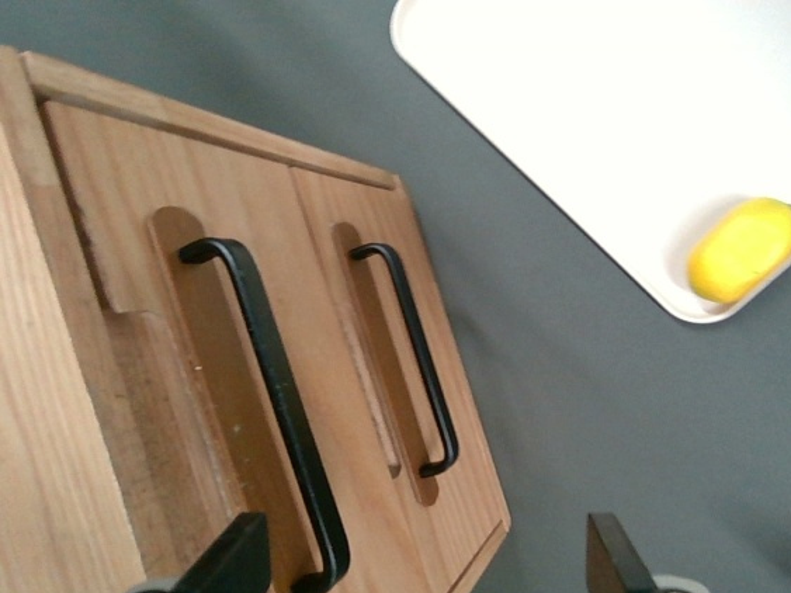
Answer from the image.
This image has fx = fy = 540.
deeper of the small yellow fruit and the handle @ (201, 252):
small yellow fruit
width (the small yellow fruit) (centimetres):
4.9
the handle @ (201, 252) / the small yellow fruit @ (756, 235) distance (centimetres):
34.0
